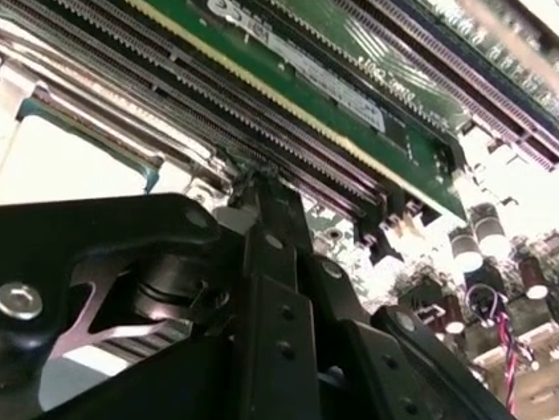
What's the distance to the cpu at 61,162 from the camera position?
5.9 inches
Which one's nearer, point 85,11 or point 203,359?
Point 203,359
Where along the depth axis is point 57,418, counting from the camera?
2.4 inches
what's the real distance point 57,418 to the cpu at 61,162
4.1 inches
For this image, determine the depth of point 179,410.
2.8 inches
